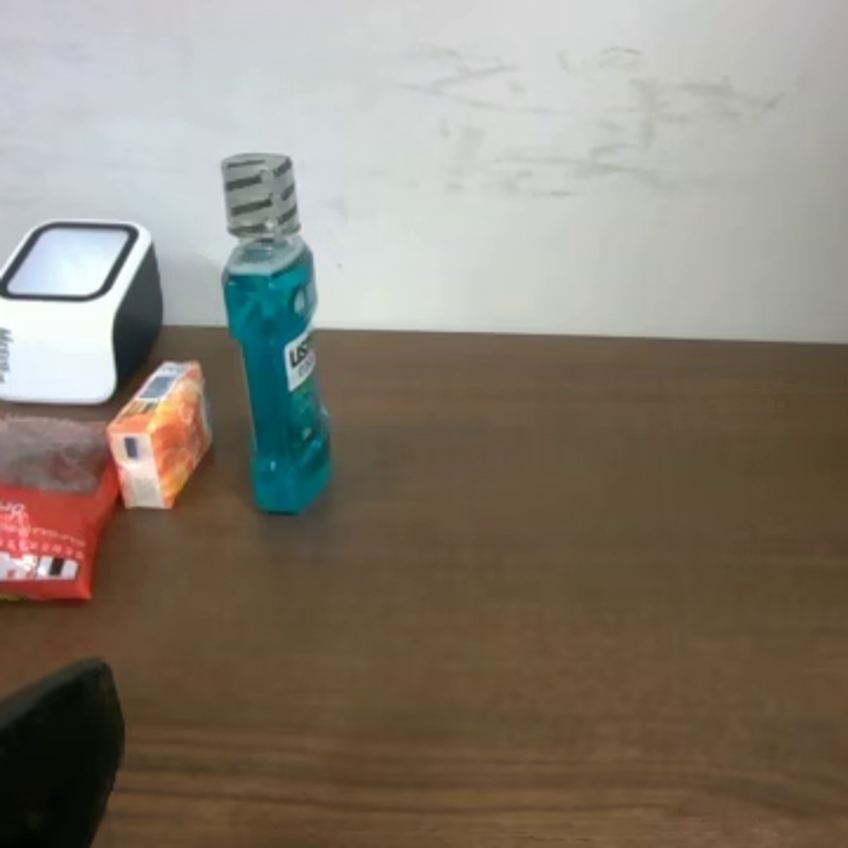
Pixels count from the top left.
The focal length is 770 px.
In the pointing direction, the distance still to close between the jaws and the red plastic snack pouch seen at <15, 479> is 24.9 cm.
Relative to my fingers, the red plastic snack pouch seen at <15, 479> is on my left.
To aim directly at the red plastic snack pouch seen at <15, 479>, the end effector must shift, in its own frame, down.
